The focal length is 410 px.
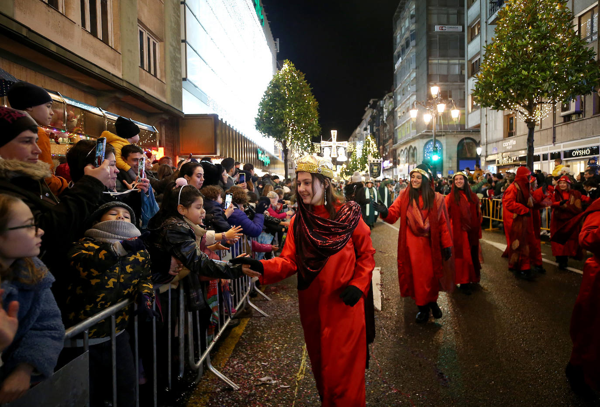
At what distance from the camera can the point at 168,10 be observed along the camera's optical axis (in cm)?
1767

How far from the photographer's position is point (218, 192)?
5184 mm

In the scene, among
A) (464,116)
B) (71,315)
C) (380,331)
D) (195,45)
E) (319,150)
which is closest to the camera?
(71,315)

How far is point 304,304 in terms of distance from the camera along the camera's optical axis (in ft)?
10.1

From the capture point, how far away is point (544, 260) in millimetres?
9148

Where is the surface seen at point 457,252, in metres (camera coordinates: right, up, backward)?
(2.69, -0.84, -7.01)

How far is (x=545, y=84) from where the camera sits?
15.4 metres

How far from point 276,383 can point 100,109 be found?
861cm

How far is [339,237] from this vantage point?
2.99 meters

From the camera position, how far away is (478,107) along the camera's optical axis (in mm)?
34688

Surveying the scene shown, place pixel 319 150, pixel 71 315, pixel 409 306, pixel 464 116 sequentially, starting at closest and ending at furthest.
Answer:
pixel 71 315 → pixel 409 306 → pixel 464 116 → pixel 319 150

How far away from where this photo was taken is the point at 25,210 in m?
1.68

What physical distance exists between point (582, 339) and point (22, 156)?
4.42 metres

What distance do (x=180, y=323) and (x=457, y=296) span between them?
189 inches

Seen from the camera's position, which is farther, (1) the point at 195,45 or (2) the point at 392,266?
(1) the point at 195,45

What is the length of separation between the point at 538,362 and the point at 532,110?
14777 mm

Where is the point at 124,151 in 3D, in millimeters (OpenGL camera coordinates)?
(-1858, 547, -4344)

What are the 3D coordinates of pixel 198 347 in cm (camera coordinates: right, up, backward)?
(-95, -135, -386)

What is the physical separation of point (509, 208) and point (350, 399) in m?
6.28

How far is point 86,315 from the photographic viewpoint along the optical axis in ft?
8.08

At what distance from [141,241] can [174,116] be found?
644 inches

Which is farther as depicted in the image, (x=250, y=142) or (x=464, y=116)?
(x=464, y=116)

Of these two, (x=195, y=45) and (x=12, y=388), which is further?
(x=195, y=45)
